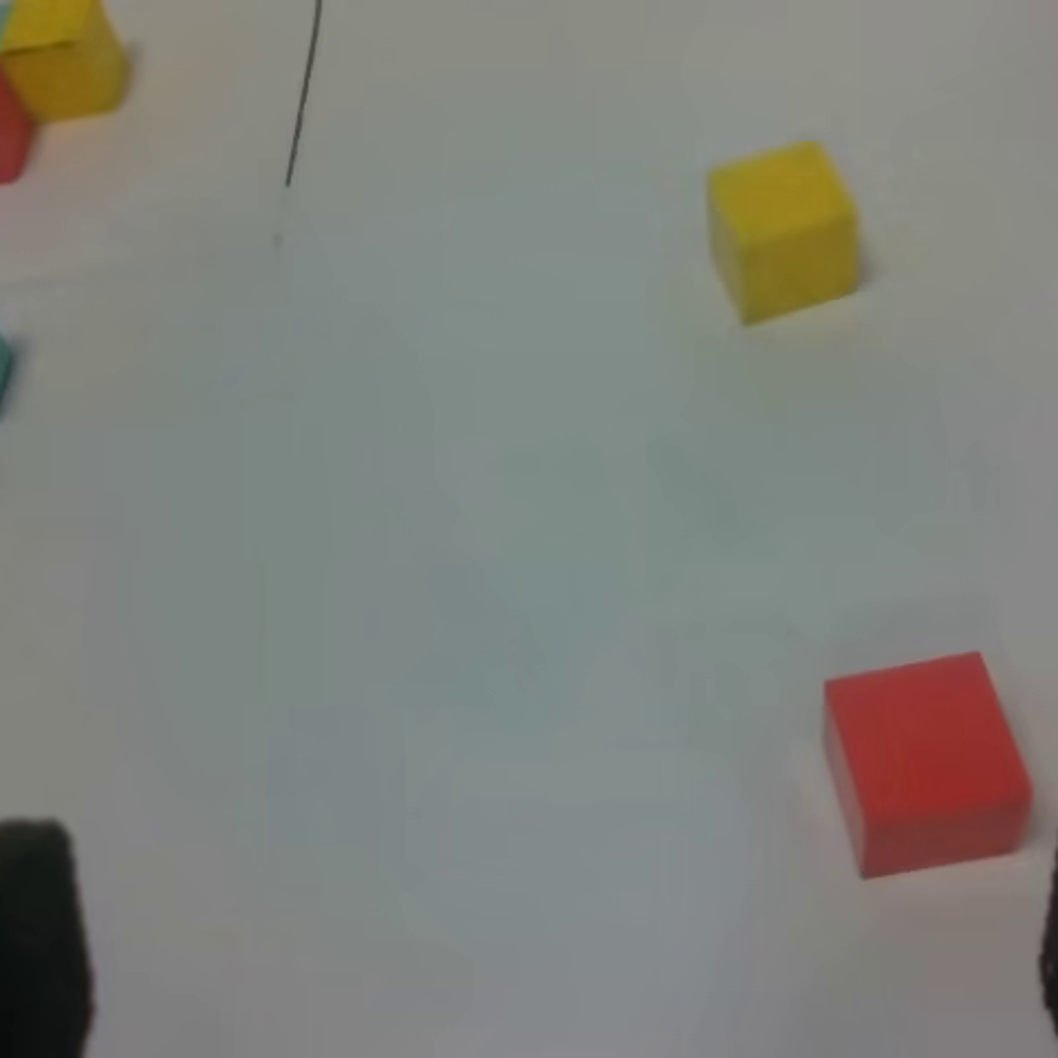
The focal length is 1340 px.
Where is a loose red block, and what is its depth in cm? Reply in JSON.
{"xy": [924, 761], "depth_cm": 30.8}
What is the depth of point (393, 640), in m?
0.388
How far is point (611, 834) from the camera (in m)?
0.344
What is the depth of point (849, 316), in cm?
43.4
